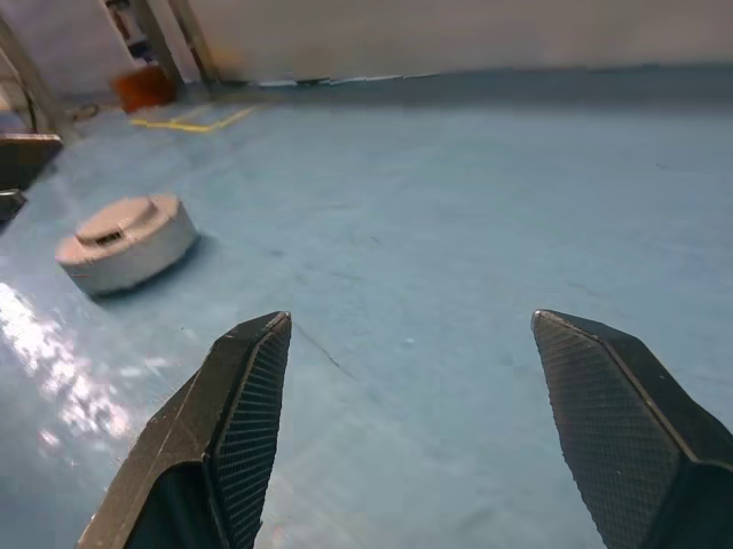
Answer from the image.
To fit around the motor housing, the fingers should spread 9cm.
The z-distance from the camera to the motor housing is 32cm.
